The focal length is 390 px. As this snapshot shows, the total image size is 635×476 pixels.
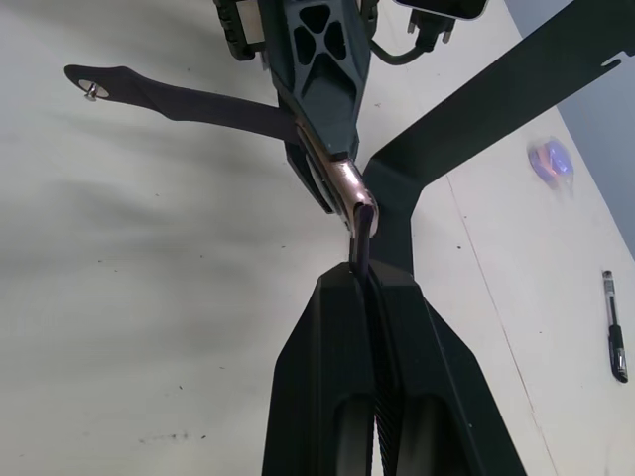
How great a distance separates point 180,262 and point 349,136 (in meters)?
0.114

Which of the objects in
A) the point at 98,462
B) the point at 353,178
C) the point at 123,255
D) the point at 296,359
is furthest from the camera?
the point at 123,255

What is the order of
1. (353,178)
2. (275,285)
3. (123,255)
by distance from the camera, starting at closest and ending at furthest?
(353,178)
(123,255)
(275,285)

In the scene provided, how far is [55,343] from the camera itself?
14.1 cm

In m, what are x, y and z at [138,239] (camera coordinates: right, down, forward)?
(-0.081, 0.003, 0.173)

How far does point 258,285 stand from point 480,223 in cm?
24.0

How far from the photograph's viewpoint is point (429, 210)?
31.8 centimetres

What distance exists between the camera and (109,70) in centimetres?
11.8

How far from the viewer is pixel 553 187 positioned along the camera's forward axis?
1.618 ft

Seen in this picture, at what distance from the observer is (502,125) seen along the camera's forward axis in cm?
22.5

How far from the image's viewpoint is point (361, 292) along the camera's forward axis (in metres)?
0.077

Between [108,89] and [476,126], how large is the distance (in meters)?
0.192

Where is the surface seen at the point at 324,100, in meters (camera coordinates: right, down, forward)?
(0.001, -0.035, 0.104)

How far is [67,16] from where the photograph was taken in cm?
19.7

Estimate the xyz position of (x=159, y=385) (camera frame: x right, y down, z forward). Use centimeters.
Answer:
(-6.4, 6.1, 15.5)

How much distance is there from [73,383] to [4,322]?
0.104 ft

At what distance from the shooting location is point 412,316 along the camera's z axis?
7.0cm

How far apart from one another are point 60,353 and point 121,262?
0.042 metres

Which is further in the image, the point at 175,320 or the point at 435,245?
the point at 435,245

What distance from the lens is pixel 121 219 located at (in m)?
0.173

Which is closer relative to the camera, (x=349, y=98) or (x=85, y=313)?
(x=349, y=98)

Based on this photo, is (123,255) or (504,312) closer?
(123,255)

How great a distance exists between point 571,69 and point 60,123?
240 mm
